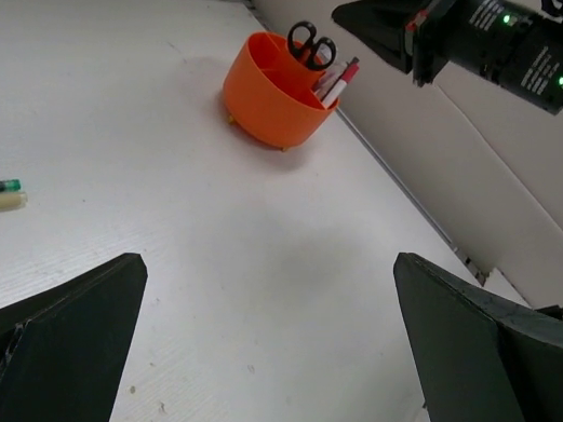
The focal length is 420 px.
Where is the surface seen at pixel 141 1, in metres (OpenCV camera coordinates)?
(-0.212, -0.316, 0.638)

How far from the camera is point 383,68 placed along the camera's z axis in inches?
30.86

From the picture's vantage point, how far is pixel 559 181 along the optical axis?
26.48 inches

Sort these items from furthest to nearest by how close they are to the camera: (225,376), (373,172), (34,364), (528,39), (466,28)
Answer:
(373,172), (225,376), (466,28), (528,39), (34,364)

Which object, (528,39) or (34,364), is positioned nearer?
(34,364)

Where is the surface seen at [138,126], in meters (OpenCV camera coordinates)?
(-0.164, -0.097, 0.487)

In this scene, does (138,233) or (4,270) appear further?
(138,233)

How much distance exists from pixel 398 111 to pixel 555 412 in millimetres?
780

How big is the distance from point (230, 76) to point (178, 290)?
0.31 meters

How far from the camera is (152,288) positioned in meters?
0.38

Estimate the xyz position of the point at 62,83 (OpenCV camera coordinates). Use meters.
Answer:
(-0.239, -0.139, 0.460)

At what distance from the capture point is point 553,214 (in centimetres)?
69.1

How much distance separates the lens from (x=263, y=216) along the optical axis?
0.52 m

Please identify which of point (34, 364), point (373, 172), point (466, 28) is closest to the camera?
point (34, 364)

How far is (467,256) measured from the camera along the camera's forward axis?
78.4 cm

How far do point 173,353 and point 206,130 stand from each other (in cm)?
29.7

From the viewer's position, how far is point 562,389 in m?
0.06

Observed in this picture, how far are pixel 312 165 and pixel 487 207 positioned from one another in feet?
1.13

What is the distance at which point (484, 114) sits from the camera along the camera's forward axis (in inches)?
27.87

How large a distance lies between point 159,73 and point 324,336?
396mm

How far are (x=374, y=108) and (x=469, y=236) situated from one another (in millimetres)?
302

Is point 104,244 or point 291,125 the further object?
point 291,125

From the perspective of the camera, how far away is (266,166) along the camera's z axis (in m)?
0.58
